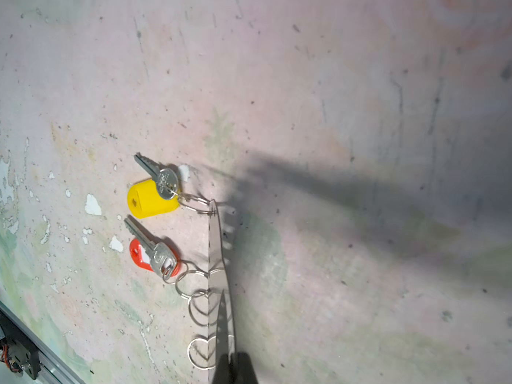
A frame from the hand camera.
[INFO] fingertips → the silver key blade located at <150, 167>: 119 mm
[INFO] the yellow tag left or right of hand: Left
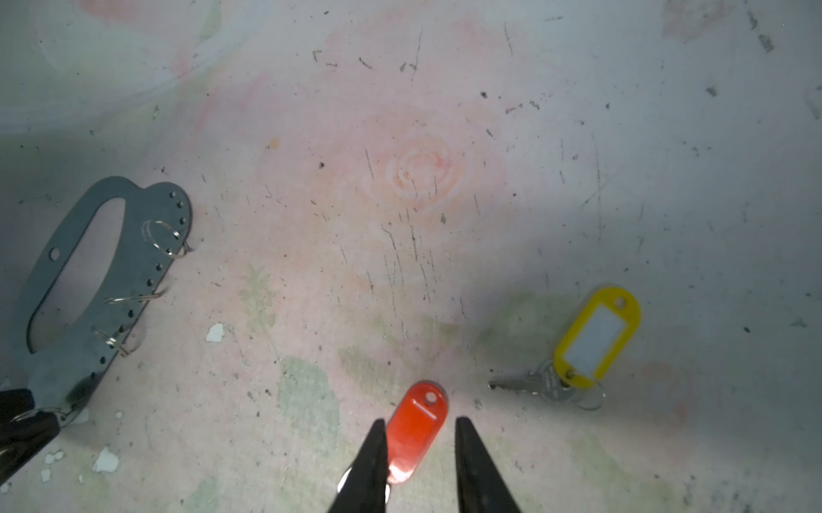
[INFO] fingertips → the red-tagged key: 52 mm
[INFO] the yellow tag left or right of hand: Right
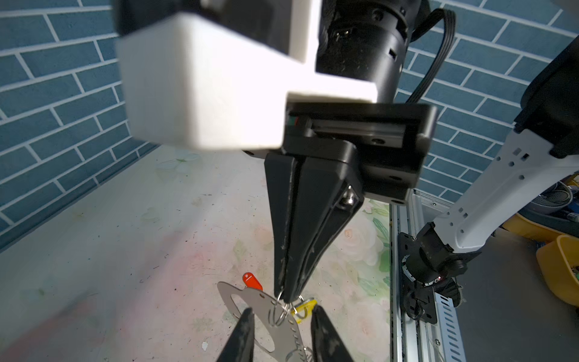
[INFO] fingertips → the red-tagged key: 339 mm
